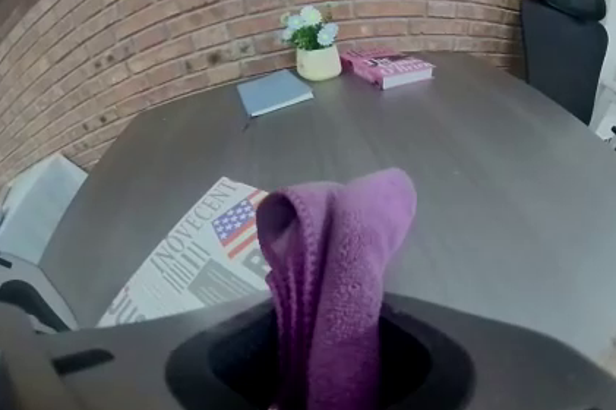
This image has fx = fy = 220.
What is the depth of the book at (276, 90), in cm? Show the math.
True size ~ 15.4 cm
Endpoints: (241, 102), (302, 82)
Size in the image = sqrt((302 - 241)**2 + (102 - 82)**2) = 64 px
Depth = focal length * true size / size in the image = 220 * 15.4 / 64 = 52.9 cm
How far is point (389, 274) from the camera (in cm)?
19.3
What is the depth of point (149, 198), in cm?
31.1
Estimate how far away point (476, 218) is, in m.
0.218
